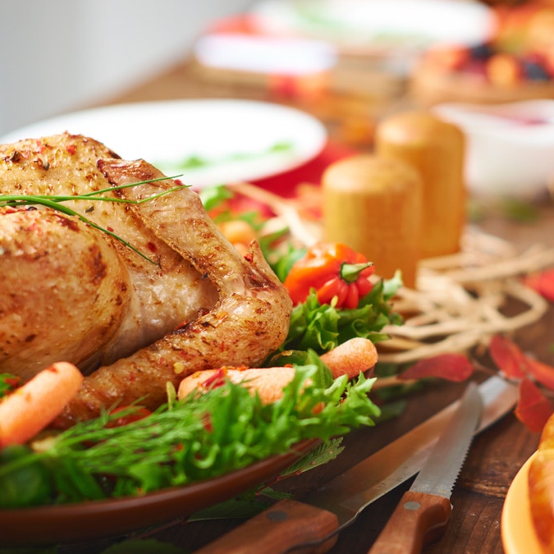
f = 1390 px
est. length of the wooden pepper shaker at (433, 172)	0.11 meters.
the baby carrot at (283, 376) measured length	0.10 meters.
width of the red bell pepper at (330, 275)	0.05 meters.
